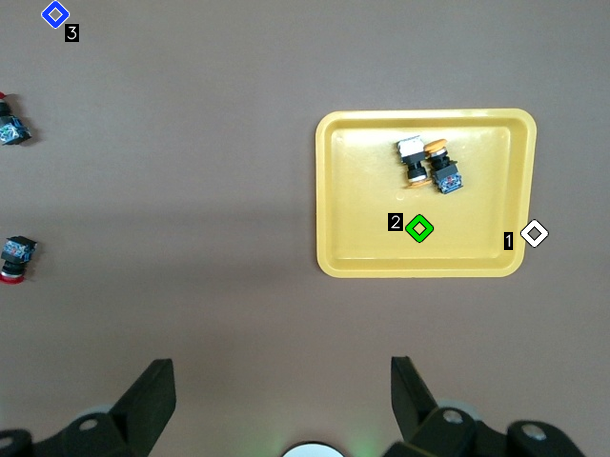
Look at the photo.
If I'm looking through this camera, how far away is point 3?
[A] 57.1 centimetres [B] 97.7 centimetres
A
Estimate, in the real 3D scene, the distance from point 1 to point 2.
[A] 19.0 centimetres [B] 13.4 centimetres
A
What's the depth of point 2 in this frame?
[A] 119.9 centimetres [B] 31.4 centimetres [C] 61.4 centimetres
C
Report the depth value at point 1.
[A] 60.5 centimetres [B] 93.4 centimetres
A
